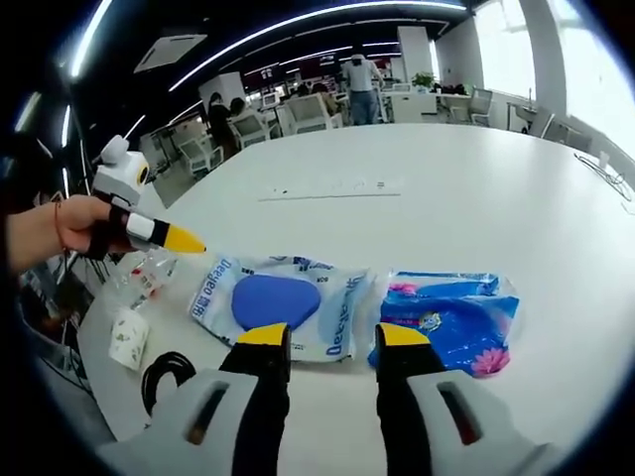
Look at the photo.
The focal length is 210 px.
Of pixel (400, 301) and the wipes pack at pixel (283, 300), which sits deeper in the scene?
the wipes pack at pixel (283, 300)
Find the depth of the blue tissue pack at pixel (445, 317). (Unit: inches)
5.7 inches
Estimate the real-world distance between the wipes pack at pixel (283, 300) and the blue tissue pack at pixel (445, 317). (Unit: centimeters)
15.9 centimeters
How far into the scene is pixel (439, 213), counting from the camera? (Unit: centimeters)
28.0 centimeters
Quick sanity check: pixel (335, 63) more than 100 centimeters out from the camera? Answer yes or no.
yes
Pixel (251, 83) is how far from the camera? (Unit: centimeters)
270.1 centimeters
